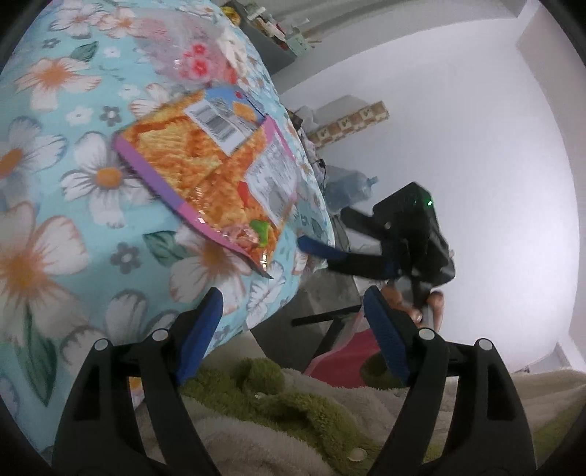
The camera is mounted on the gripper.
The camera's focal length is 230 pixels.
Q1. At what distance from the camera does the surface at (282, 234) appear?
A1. Looks like 20.7 cm.

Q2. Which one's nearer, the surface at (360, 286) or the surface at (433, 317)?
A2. the surface at (433, 317)

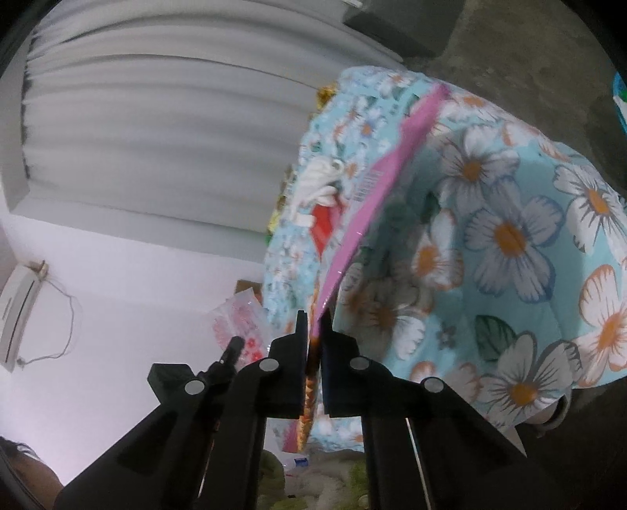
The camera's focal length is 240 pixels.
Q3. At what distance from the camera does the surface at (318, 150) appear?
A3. Looks like 39.3 cm.

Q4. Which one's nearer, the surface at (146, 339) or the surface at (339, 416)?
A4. the surface at (339, 416)

